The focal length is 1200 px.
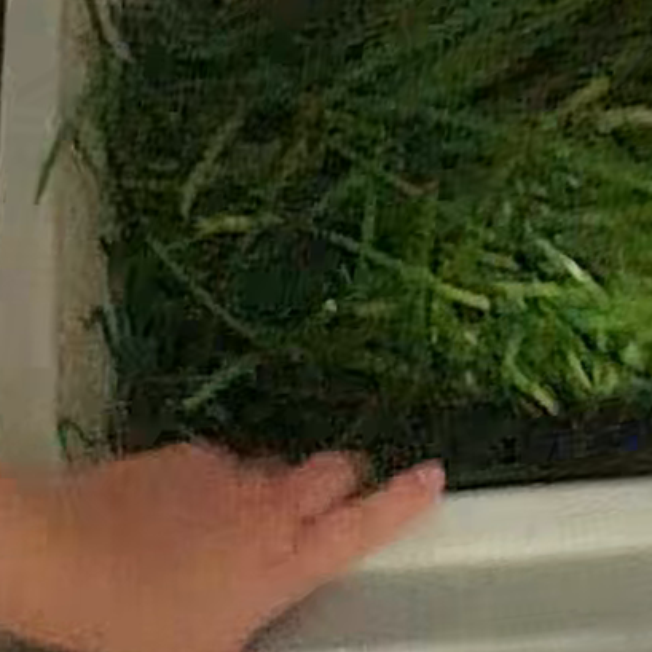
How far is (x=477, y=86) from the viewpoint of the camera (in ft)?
2.336

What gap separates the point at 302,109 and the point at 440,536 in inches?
13.43

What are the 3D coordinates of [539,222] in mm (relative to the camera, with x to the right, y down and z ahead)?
(121, -58, 688)

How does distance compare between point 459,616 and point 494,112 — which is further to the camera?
point 494,112

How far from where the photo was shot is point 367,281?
2.284 ft

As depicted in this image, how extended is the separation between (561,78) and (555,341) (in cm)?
14.9

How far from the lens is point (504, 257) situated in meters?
0.691

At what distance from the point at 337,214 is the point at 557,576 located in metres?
0.293

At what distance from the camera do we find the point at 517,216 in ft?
2.264

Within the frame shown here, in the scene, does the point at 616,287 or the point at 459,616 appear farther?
the point at 616,287

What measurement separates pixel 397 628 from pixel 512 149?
321 millimetres

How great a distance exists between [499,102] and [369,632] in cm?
35.0

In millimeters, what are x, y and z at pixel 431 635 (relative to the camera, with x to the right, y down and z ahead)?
(42, 124, 474)

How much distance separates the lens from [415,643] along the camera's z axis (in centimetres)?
47.3

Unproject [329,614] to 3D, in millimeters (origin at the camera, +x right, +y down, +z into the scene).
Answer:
(1, 115, 473)

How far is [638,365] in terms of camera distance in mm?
686

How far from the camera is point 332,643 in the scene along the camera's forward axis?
0.471 m

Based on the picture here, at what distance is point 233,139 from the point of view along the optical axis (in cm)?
73.9

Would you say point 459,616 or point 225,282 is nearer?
point 459,616

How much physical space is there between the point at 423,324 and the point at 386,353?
0.027m

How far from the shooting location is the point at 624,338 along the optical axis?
0.687 metres
